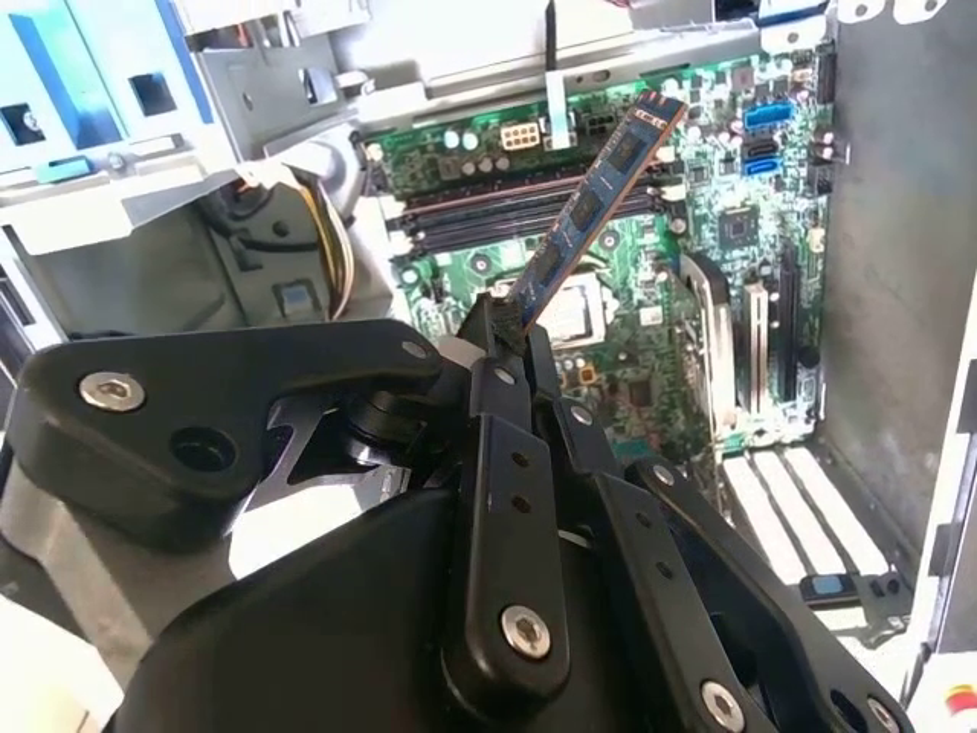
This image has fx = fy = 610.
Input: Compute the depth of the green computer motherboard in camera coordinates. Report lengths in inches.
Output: about 12.4 in
